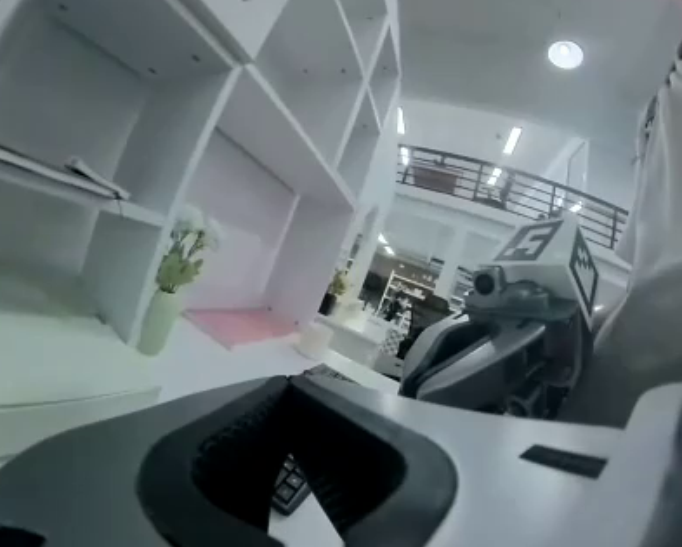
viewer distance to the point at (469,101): 3.743m
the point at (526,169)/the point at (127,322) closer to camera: the point at (127,322)
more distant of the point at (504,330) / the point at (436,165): the point at (436,165)
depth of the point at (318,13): 0.439m
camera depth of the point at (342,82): 0.662m
